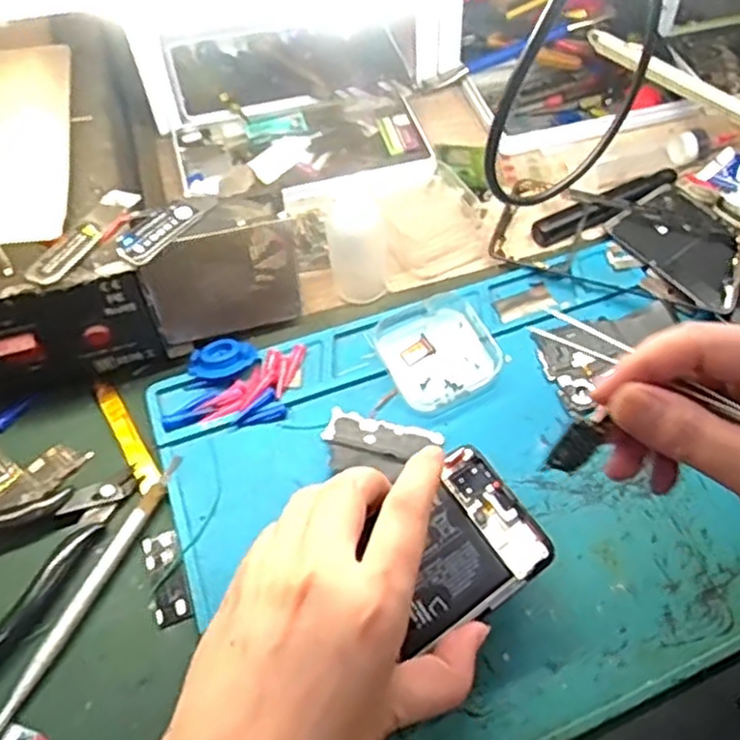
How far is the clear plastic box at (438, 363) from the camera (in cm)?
43.3
